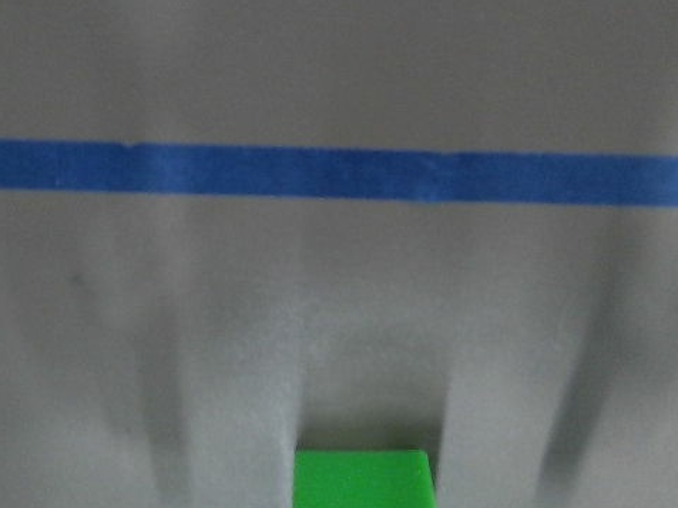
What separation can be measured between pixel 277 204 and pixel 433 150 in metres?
0.031

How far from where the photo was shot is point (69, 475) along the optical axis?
16.2cm

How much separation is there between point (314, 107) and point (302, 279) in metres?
0.036

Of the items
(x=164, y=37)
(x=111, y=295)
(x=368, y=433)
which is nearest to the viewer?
(x=164, y=37)

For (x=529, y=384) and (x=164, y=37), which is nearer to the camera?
(x=164, y=37)

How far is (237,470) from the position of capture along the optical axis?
0.162 meters

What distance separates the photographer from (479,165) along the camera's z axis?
12.4 cm

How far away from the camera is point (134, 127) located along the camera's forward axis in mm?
118

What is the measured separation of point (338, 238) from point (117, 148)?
0.045 m

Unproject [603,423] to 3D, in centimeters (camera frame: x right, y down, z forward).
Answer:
(6.1, 3.9, 15.7)

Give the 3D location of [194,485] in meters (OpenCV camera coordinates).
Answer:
(-0.037, 0.059, 0.165)

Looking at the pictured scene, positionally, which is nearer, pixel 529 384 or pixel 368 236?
pixel 368 236

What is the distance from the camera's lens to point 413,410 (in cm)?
15.4

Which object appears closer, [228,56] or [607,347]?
[228,56]

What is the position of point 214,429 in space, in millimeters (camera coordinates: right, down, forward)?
(-30, 42, 155)

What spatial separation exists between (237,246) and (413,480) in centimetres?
6.9

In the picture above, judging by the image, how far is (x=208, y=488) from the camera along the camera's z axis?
16.6cm

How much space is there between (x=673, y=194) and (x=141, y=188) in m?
0.100

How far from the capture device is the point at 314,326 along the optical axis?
14.1 cm

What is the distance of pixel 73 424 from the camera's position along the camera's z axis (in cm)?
15.4

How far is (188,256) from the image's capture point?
132 mm

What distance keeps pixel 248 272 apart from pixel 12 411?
70mm

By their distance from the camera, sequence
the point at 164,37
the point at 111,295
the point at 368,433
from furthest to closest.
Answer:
the point at 368,433, the point at 111,295, the point at 164,37
